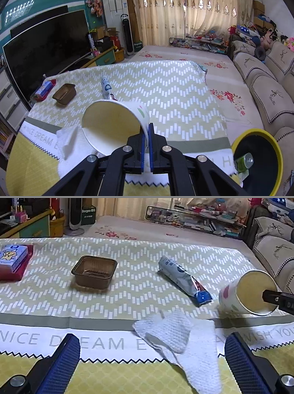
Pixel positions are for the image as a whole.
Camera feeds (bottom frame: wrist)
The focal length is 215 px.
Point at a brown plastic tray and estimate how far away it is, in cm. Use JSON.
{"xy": [94, 272], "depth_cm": 35.8}
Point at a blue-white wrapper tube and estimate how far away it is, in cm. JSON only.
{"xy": [183, 279], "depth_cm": 38.5}
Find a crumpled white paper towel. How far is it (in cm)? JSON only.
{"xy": [187, 348], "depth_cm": 26.5}
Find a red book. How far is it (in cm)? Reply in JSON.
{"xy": [17, 273], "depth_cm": 33.1}
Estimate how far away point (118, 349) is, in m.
0.257
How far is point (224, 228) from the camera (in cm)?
251.8
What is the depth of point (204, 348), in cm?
26.3
